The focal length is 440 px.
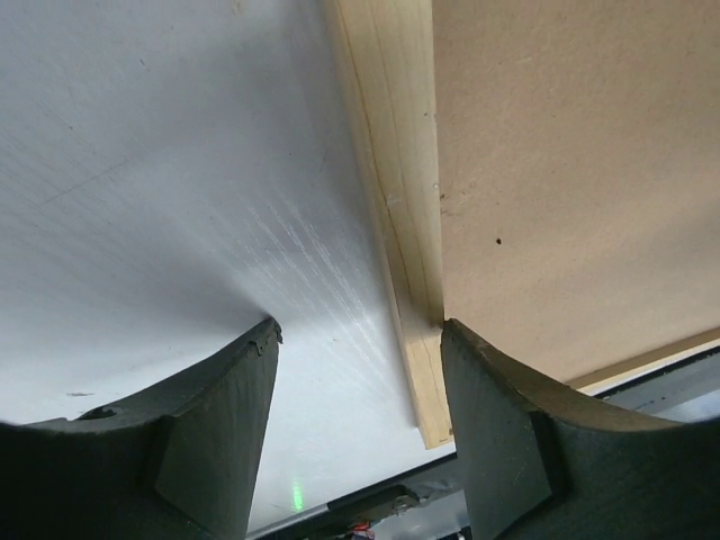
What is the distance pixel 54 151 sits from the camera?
0.275ft

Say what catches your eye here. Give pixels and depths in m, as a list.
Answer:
- wood rail (399, 169): 0.107 m

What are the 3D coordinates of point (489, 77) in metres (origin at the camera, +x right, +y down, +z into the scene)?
(0.028, -0.044, 0.097)

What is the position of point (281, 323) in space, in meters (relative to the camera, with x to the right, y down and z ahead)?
(-0.027, 0.016, 0.149)

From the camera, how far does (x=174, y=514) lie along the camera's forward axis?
70 millimetres

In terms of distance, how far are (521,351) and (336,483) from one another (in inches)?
7.58

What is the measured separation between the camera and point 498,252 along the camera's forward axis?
0.486 feet

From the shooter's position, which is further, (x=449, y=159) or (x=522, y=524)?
(x=449, y=159)

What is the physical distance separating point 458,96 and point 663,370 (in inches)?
13.47

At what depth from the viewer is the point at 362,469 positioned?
1.052ft

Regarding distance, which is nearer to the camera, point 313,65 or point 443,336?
point 313,65

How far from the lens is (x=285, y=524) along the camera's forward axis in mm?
381

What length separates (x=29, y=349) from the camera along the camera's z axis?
126 millimetres

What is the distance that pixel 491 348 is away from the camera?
0.371 ft

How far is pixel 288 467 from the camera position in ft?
0.887

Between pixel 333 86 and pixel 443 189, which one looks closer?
pixel 333 86

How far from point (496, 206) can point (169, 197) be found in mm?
89

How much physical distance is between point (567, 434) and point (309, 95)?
7.6 centimetres
